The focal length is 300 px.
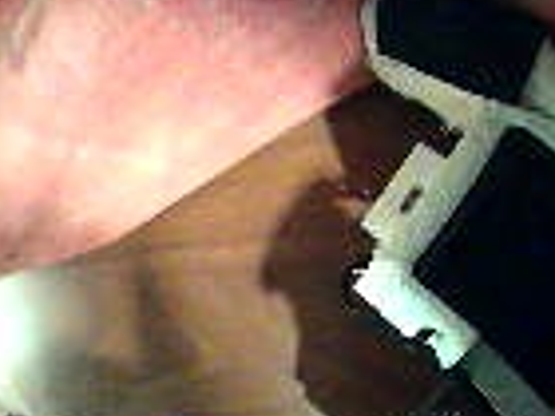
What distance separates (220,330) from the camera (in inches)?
3.70

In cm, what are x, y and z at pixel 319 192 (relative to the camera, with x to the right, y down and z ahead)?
(1.1, -0.4, 8.1)

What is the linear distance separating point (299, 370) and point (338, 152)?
2.65 inches

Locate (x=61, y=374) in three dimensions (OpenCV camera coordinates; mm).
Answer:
(-125, 89, 128)

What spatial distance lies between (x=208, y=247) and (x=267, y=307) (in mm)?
26

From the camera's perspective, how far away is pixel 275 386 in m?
0.089

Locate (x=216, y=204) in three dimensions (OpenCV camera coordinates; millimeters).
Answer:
(-18, -2, 90)

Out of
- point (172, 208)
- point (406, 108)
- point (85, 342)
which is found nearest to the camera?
point (406, 108)

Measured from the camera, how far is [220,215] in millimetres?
90

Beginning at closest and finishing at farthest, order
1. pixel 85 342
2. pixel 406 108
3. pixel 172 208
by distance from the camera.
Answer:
pixel 406 108
pixel 172 208
pixel 85 342

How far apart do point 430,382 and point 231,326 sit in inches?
2.60

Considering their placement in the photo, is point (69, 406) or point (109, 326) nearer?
point (109, 326)

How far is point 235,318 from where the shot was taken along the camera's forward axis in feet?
0.301

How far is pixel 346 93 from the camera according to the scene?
0.073 meters

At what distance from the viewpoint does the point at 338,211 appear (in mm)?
80

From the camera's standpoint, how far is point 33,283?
4.93 inches

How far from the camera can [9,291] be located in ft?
0.444

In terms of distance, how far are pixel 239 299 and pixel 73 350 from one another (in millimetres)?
106

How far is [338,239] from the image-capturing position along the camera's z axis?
80 mm

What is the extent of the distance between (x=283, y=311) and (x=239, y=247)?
2.3 centimetres

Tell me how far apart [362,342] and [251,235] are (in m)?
0.046

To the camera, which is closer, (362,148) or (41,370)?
(362,148)

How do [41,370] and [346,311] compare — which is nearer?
[346,311]
